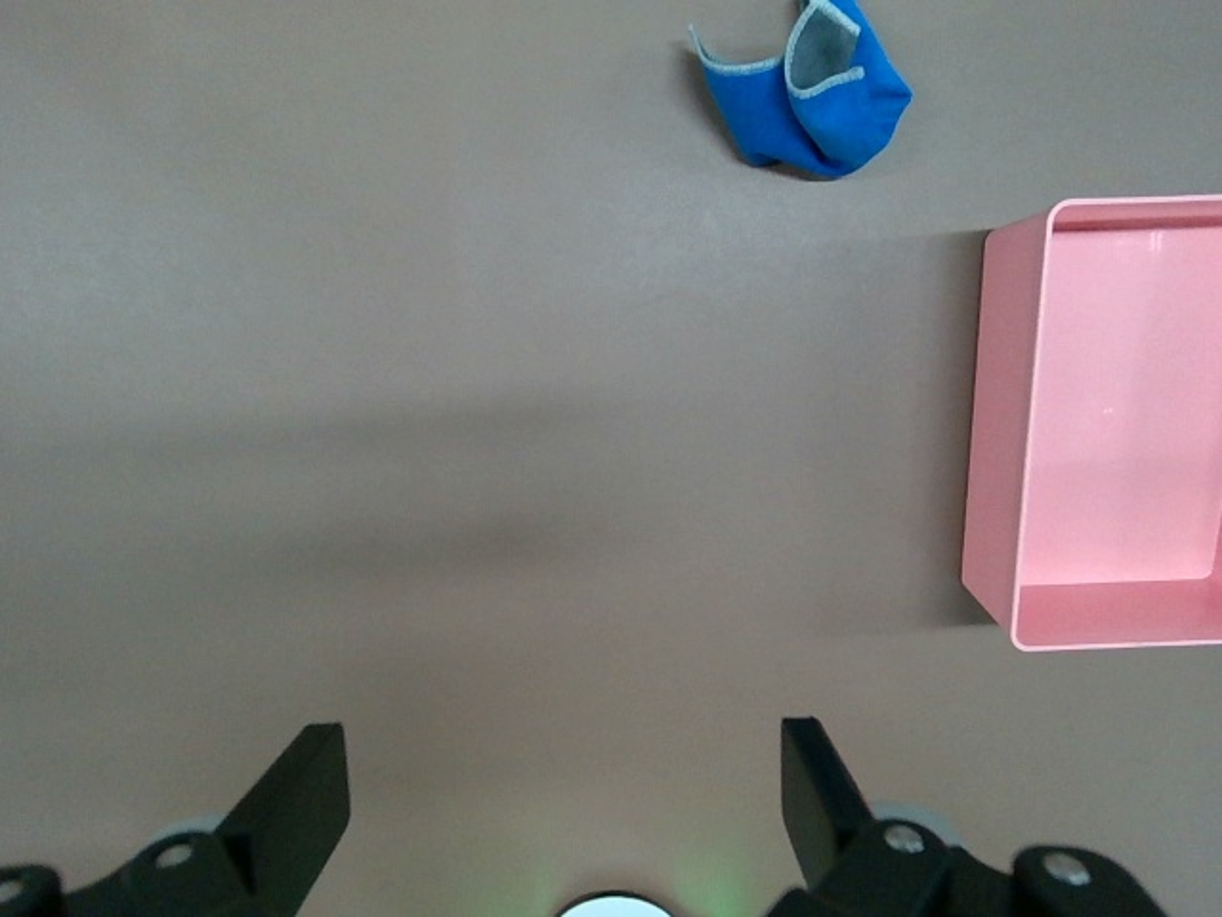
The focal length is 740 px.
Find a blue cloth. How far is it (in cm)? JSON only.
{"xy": [821, 106], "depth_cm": 48.7}
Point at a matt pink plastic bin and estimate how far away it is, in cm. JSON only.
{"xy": [1093, 535], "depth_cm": 63.2}
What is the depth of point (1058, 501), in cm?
62.6
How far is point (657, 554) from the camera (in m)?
0.635
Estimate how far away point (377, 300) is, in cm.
58.8
